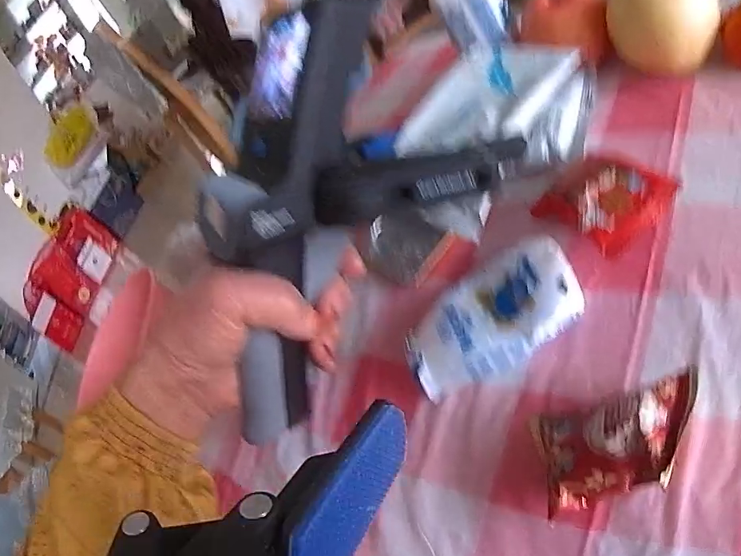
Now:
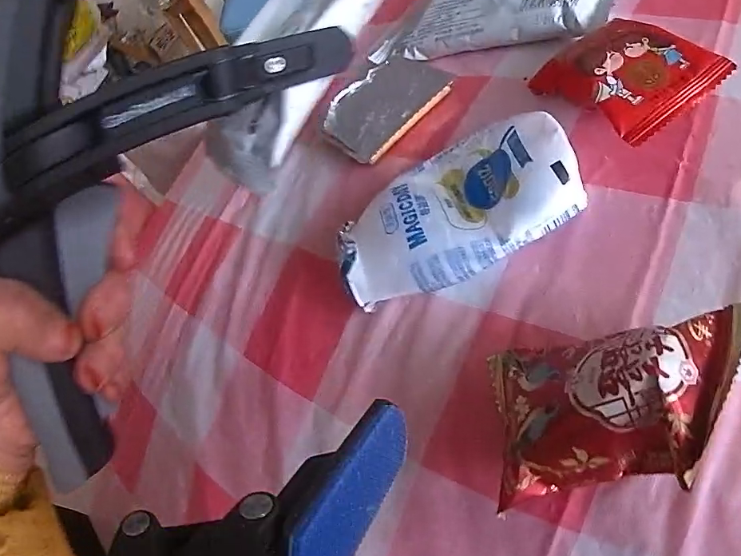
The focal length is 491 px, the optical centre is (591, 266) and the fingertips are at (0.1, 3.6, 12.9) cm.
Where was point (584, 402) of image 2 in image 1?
[595, 443]
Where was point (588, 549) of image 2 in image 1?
[612, 542]
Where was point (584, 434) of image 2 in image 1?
[598, 464]
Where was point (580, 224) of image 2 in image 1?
[581, 323]
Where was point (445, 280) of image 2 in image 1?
[490, 373]
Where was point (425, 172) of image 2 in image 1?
[464, 294]
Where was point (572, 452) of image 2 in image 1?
[593, 477]
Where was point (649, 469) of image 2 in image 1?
[642, 482]
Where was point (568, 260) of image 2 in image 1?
[576, 348]
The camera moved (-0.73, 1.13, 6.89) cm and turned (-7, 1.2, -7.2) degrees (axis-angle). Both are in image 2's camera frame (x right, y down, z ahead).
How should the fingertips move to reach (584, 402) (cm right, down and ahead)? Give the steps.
Match in image 1: (595, 443)
Lens distortion: too large to triangulate
Depth ≈ 11.5 cm
Right of the camera = (x − centre x) × depth / focal length = (584 − 591) × 11.5 / 491 = -0.2 cm
Down from the camera = (y − centre y) × depth / focal length = (402 − 266) × 11.5 / 491 = 3.2 cm
Offset = (right, down, depth) − fingertips = (-0.2, 3.2, 11.5) − (0.1, 3.6, 12.9) = (-0.3, -0.4, -1.4) cm
Is that point where the fingertips would close? yes
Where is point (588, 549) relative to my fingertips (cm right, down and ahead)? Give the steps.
Match in image 1: (612, 542)
Lens distortion: too large to triangulate
Depth ≈ 12.1 cm
Right of the camera ≈ -0.1 cm
Down from the camera ≈ 7.9 cm
Offset = (right, down, depth) − fingertips = (-0.1, 7.9, 12.1) − (0.1, 3.6, 12.9) = (-0.2, 4.3, -0.8) cm
Is that point where the fingertips would close? no
